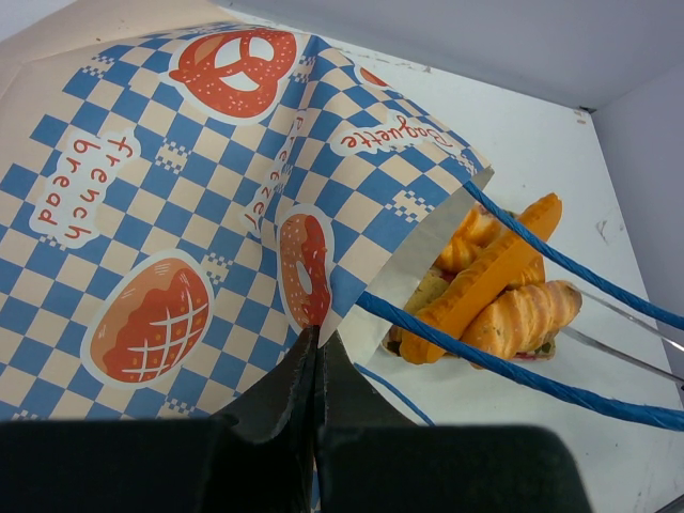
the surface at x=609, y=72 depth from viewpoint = 75.9 centimeters
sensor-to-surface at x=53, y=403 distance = 15.9 centimeters
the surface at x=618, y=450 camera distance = 60.3 centimeters
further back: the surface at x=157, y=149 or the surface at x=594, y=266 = The surface at x=594, y=266
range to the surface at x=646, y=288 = 78.4 centimeters
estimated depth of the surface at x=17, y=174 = 16.9 centimeters
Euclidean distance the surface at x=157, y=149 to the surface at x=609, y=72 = 86.1 centimeters
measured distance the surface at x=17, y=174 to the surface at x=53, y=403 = 9.3 centimeters
